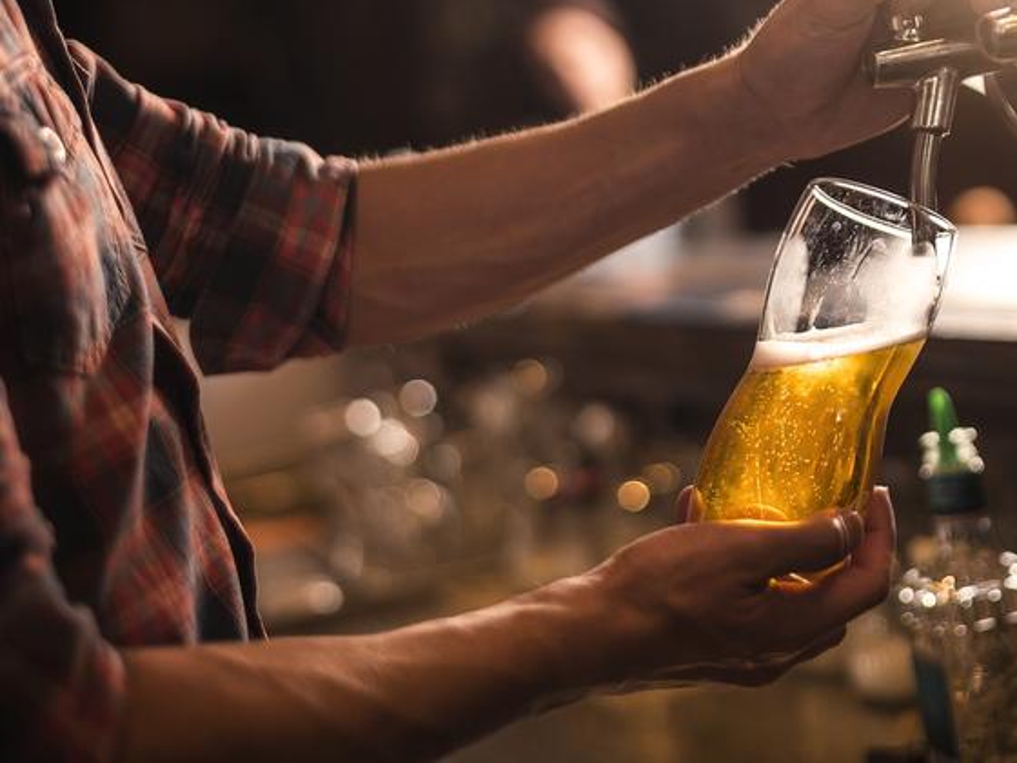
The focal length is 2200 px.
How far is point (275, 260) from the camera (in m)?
1.338
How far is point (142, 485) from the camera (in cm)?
107.0
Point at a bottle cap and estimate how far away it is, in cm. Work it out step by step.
Location: (950, 460)
Edge pixels: (938, 389), (959, 513)
Apparent span = sqrt((959 - 938)^2 + (513 - 389)^2) = 126 px
True span: about 6.8 cm
Depth = focal length * true span / apparent span = 2200 * 6.8 / 126 = 118.7 cm
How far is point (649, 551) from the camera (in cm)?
99.8
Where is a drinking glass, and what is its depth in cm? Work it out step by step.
Location: (825, 356)
Edge pixels: (756, 516), (898, 197)
Apparent span = sqrt((898 - 756)^2 + (516 - 197)^2) = 349 px
True span: about 16.7 cm
Depth = focal length * true span / apparent span = 2200 * 16.7 / 349 = 105.3 cm
